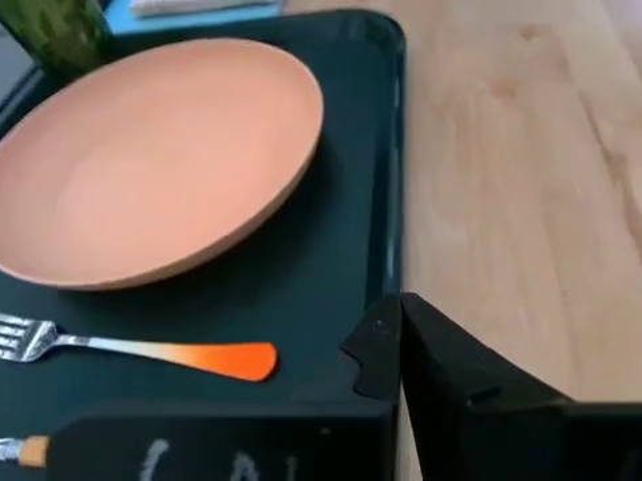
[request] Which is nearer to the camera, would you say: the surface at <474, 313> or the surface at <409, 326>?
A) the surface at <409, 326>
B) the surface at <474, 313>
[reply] A) the surface at <409, 326>
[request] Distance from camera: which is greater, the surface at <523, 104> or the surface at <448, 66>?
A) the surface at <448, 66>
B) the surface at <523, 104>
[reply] A) the surface at <448, 66>
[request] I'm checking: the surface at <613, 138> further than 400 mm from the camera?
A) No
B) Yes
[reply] A) No
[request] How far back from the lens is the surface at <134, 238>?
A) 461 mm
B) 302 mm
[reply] B) 302 mm
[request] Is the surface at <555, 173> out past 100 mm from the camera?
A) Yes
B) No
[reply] A) Yes
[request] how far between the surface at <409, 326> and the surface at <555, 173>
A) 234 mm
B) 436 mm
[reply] A) 234 mm
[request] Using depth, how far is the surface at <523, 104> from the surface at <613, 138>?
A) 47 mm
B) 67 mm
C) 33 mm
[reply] B) 67 mm
